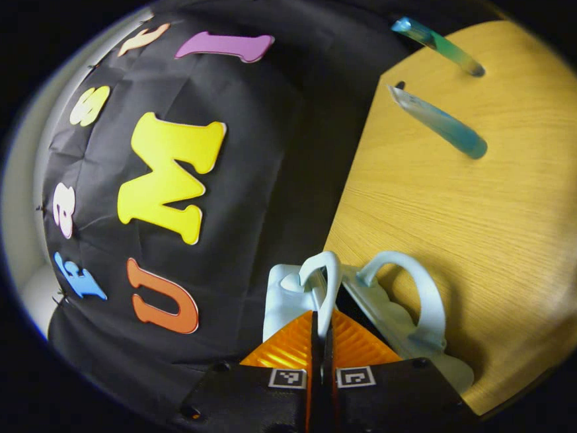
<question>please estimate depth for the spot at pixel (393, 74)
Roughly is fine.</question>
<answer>15 inches</answer>
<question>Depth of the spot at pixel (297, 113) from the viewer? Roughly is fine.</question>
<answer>18 inches</answer>
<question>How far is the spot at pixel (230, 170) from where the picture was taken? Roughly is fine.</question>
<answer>19 inches</answer>
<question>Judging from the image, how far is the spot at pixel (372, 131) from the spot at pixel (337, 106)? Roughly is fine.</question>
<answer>5 inches</answer>
